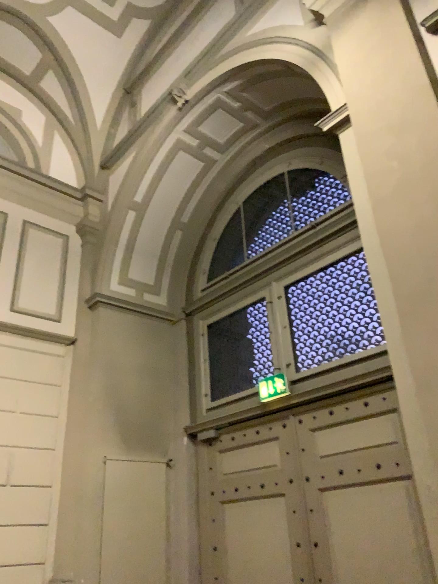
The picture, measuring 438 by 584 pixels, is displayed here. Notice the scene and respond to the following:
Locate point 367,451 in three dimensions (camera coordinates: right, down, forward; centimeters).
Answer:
(122, 135, 398)

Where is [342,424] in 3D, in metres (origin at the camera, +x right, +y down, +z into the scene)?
(1.08, 1.20, 4.23)

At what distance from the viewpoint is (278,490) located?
14.8 ft

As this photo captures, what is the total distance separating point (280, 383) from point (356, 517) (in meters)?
1.33

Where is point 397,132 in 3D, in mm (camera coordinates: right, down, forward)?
(1090, -935, 2969)

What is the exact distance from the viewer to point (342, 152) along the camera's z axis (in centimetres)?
357

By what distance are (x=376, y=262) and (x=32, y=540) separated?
423cm

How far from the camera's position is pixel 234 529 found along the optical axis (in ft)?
15.8

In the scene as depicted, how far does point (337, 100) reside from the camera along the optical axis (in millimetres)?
3566

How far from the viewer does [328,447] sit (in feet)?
14.0

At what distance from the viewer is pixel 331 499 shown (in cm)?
411

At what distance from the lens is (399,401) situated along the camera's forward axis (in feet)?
8.75

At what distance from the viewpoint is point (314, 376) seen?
453 cm

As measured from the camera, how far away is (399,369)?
8.73ft

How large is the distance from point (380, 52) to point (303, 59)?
104 centimetres

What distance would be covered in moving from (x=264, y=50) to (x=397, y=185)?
243 cm
